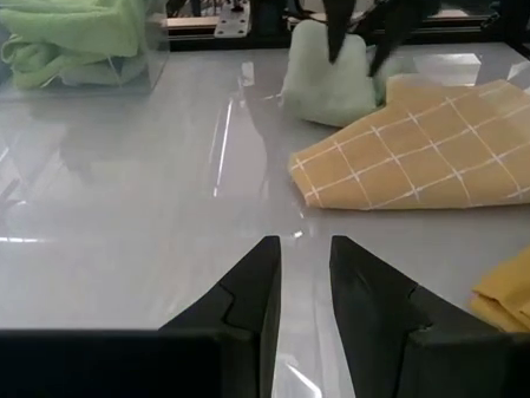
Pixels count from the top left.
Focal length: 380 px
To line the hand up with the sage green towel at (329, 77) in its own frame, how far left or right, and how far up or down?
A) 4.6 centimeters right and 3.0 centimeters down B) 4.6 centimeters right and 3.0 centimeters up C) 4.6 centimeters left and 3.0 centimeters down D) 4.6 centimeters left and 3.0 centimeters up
B
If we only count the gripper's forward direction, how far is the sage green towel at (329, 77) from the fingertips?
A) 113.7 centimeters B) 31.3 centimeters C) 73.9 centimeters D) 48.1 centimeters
B
